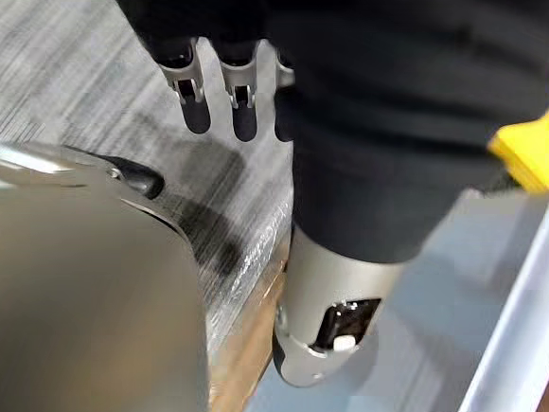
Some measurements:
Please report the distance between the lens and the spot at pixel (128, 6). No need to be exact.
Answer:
It's about 8 centimeters away.
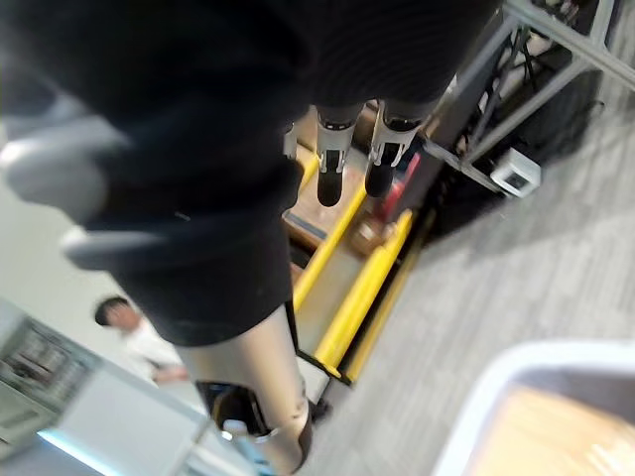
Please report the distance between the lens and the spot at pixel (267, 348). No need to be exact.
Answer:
It's about 9 centimeters away.
